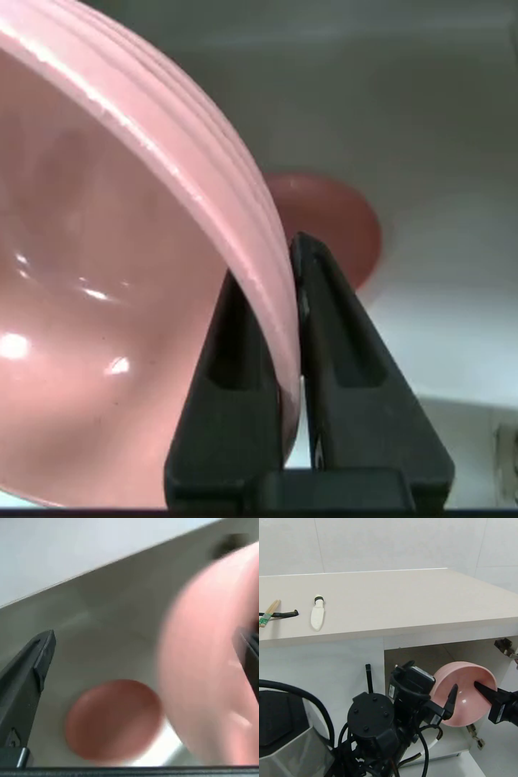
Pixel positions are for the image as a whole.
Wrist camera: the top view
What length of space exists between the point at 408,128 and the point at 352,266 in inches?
6.91

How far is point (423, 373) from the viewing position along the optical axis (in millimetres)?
303

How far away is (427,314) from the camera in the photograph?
1.070ft

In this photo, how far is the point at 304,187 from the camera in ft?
1.298

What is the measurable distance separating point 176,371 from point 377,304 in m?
0.223

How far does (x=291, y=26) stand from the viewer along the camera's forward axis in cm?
59.9

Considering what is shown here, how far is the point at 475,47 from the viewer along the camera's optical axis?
0.505 m

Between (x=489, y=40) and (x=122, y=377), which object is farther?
(x=489, y=40)

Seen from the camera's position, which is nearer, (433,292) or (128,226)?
(128,226)

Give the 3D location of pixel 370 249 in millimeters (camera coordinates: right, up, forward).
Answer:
(83, 6, 352)

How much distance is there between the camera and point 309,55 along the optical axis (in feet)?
1.812

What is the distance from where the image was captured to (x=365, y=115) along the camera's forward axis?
0.471 meters

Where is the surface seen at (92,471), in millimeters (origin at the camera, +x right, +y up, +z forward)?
(-50, -65, 140)

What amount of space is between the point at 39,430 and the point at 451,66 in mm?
511

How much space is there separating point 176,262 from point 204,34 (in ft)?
1.863

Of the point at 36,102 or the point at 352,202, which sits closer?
the point at 36,102

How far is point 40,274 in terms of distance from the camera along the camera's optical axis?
0.152m
